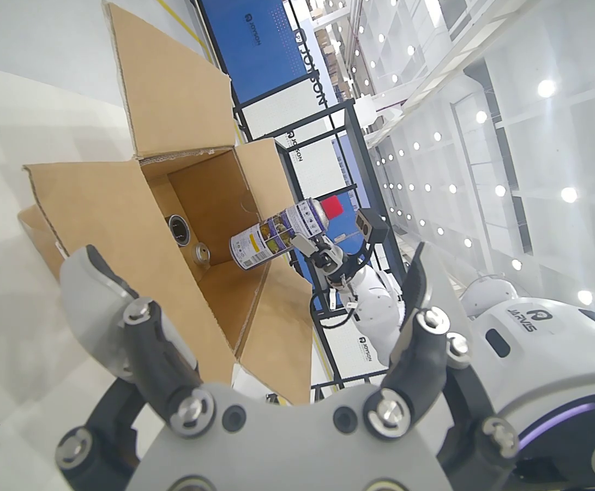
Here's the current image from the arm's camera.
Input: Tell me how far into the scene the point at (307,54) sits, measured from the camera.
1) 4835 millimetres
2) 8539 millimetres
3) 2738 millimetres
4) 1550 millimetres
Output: 3
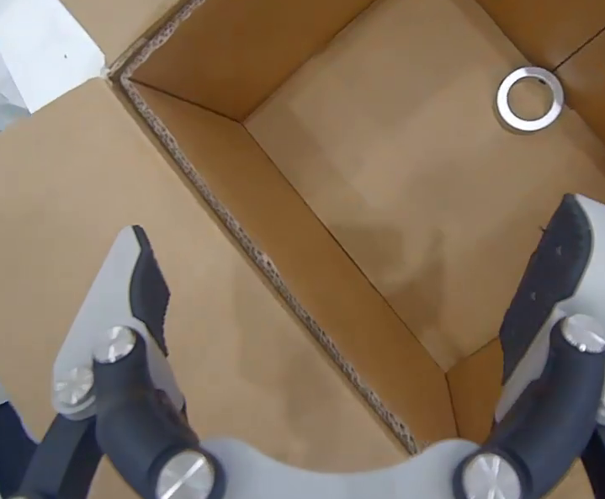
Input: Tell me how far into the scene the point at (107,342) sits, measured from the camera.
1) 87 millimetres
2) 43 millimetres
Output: 1
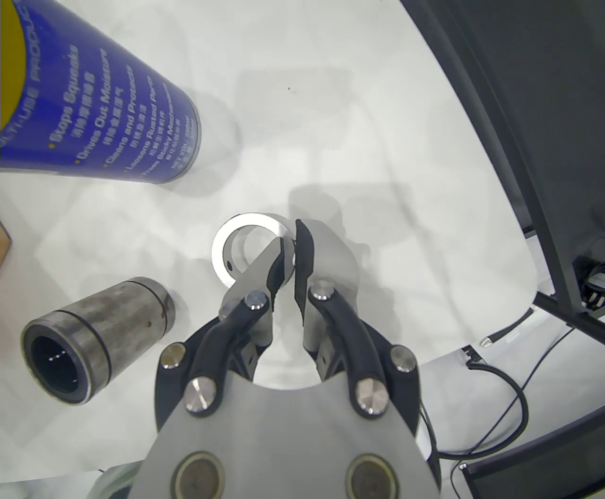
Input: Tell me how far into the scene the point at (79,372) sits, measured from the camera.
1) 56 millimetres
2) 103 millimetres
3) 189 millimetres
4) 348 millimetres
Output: 2
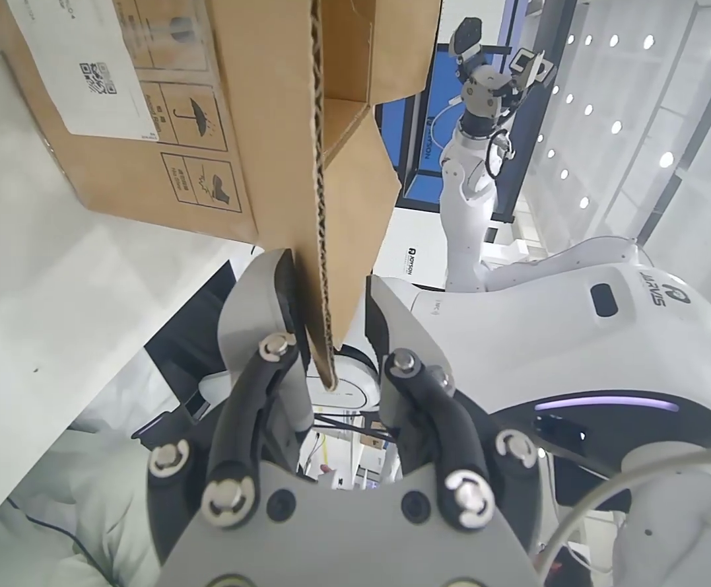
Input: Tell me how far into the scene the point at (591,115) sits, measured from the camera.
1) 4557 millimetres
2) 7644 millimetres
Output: 1
